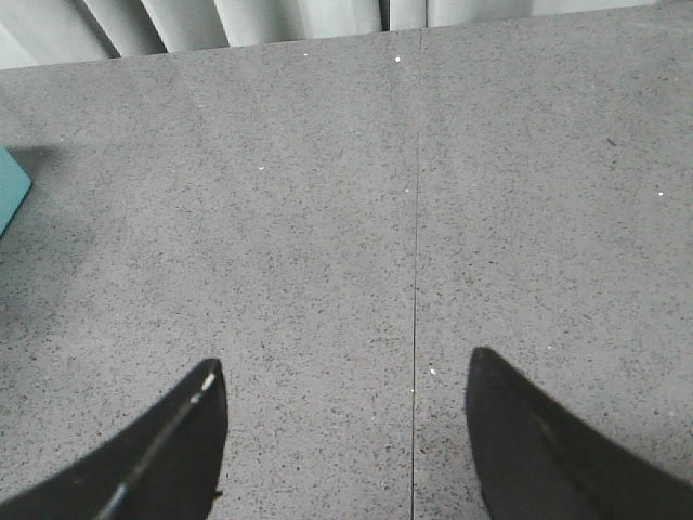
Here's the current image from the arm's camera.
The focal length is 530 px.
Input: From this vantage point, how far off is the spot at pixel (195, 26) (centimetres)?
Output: around 66.5 cm
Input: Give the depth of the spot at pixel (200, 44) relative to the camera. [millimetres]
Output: around 685 mm
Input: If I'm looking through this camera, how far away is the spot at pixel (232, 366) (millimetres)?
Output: around 414 mm
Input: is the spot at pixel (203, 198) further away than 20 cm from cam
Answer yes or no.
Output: yes
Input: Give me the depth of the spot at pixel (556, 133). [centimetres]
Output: around 48.6 cm
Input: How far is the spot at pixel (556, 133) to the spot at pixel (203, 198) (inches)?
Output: around 13.2 in
